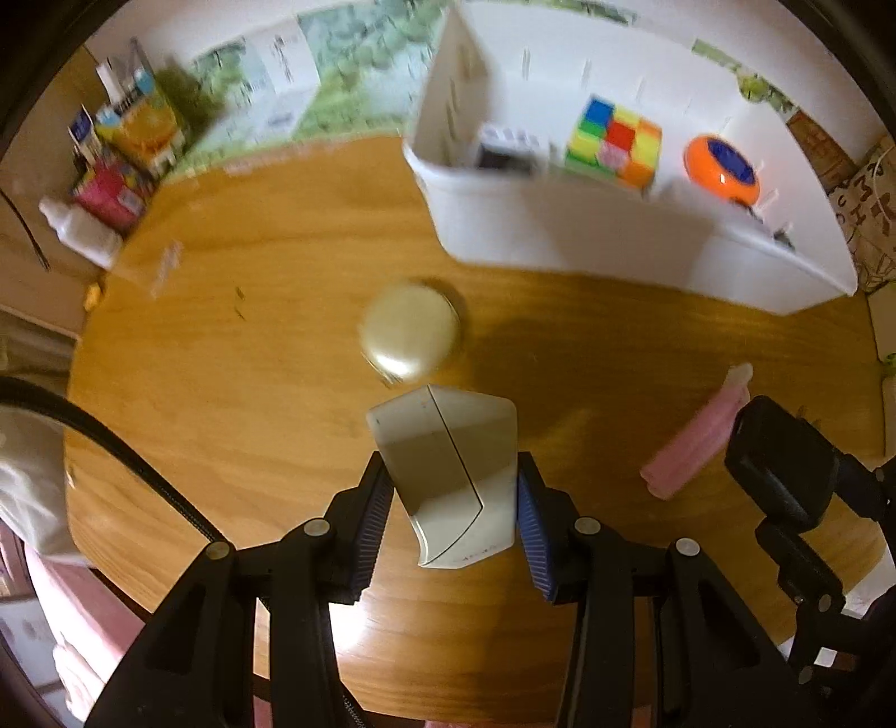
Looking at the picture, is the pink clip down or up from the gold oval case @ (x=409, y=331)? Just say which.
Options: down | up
down
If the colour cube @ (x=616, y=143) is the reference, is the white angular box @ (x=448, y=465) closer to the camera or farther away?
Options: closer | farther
closer
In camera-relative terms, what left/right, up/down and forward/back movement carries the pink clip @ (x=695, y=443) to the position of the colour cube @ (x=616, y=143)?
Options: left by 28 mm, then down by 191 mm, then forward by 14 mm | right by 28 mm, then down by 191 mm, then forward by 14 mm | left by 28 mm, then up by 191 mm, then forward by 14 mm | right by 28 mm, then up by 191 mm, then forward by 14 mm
left by 28 mm, then up by 191 mm, then forward by 14 mm
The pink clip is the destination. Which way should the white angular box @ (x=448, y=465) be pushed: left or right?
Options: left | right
right
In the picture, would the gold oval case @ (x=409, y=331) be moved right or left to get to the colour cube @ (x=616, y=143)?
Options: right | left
right
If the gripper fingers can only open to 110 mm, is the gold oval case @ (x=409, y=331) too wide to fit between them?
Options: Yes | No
No
